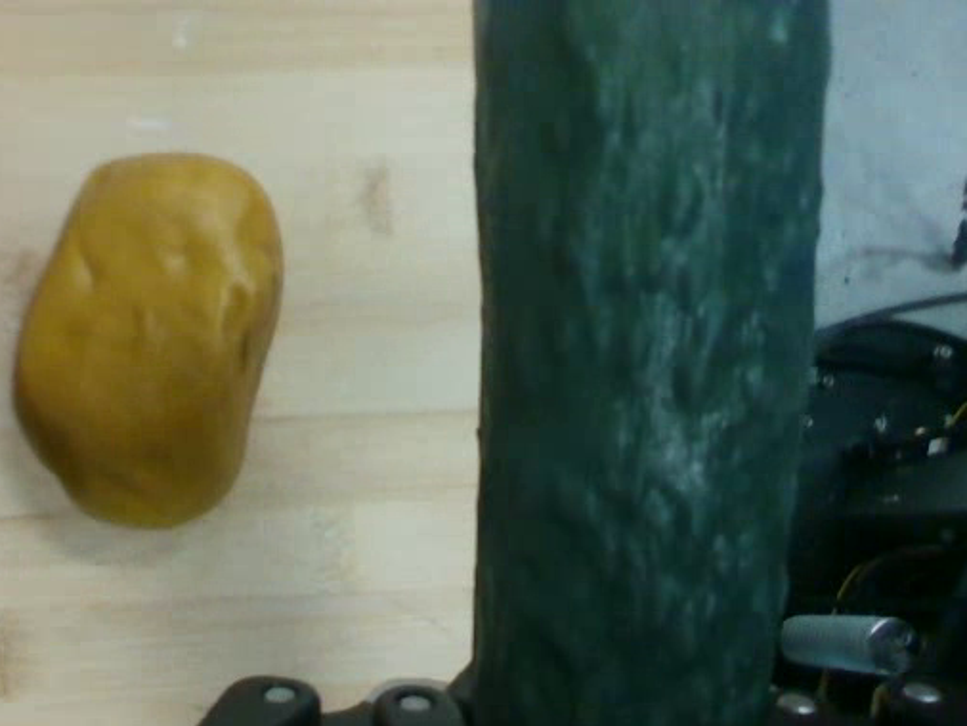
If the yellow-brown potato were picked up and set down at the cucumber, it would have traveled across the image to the right.
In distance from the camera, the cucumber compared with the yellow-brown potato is closer.
